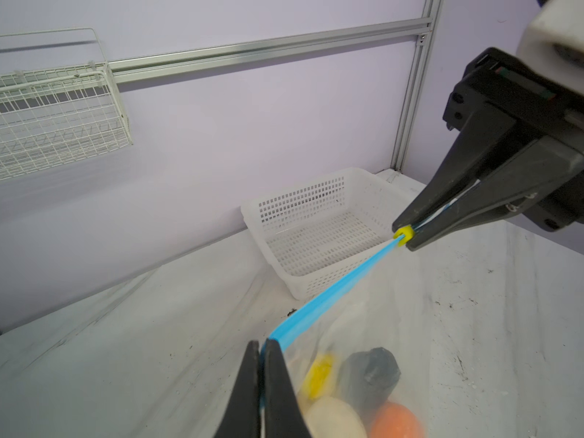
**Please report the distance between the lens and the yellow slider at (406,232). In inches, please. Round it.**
7in

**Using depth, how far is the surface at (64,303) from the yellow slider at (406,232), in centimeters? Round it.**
70cm

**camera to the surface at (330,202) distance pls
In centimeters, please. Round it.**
69cm

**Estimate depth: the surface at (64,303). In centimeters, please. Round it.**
51cm

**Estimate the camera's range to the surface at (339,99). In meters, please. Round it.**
0.67m

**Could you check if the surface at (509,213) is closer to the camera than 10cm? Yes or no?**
no

